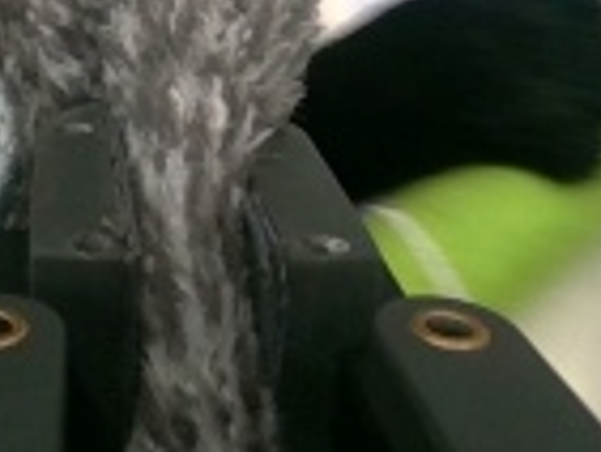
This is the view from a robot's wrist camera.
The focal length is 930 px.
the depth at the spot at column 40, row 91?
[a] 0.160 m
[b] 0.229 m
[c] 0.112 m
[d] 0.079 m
c
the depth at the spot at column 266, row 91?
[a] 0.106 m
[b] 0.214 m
a
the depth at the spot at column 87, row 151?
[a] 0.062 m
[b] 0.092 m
b
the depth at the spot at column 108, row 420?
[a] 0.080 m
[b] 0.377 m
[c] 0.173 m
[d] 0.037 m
a
